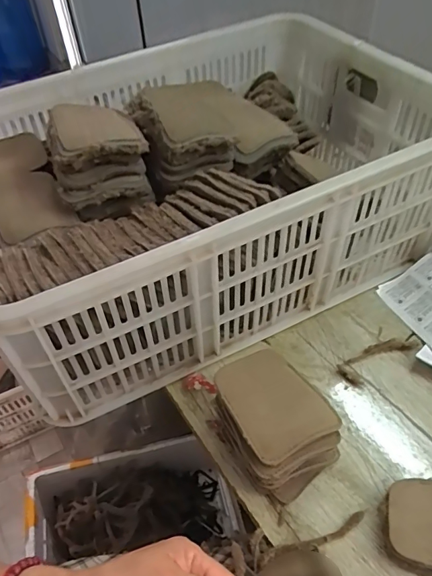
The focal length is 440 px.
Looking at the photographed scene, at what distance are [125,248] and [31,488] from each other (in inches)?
25.00

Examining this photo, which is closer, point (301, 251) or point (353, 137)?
point (301, 251)

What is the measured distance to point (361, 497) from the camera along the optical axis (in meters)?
0.425

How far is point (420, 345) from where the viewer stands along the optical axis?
570 millimetres

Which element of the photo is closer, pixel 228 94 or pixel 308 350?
pixel 308 350

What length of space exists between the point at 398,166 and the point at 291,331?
0.720 feet

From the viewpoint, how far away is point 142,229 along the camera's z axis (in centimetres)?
49.7

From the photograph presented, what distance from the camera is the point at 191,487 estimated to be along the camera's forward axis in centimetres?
94.1

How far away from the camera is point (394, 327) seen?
0.603 meters

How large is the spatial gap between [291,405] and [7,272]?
0.298 metres

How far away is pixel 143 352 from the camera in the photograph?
0.489 meters

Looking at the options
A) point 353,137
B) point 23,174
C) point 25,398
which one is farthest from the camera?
point 25,398

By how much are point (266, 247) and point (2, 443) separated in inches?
37.68

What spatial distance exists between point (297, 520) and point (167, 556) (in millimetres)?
194

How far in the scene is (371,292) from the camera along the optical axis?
25.52 inches

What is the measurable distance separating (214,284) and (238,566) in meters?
0.280

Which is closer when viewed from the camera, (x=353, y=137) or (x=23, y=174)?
(x=23, y=174)

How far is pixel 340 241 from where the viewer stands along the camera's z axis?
0.556m

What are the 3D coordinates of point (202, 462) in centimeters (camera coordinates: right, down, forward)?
(-3.1, 40.7, 96.9)

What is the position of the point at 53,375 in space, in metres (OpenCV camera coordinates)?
(-0.165, 0.090, 0.434)

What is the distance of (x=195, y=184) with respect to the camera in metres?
0.547

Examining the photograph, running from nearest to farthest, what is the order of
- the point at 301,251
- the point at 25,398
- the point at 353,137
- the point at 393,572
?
the point at 393,572 → the point at 301,251 → the point at 353,137 → the point at 25,398

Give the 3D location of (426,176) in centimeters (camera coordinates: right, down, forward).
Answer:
(24.4, -12.0, 57.0)
